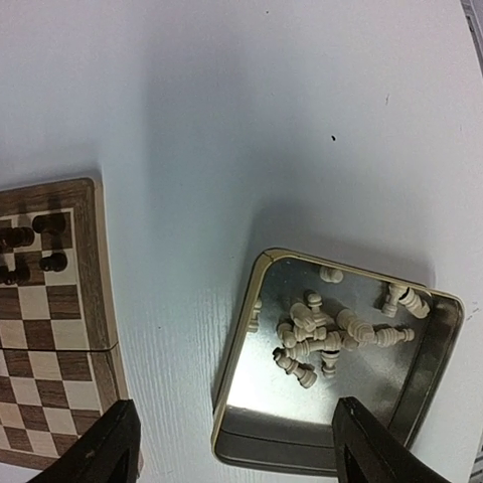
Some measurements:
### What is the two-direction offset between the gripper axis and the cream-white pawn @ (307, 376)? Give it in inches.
The in-plane displacement from the gripper axis to the cream-white pawn @ (307, 376) amounts to 2.5 in to the right and 5.6 in down.

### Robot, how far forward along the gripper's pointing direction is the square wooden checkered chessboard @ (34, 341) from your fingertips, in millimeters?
Looks like 138 mm.

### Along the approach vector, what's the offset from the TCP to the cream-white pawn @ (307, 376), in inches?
Still 5.5 in.

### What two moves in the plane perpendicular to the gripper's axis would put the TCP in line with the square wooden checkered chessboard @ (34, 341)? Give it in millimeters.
It's 179 mm to the left and 109 mm down.

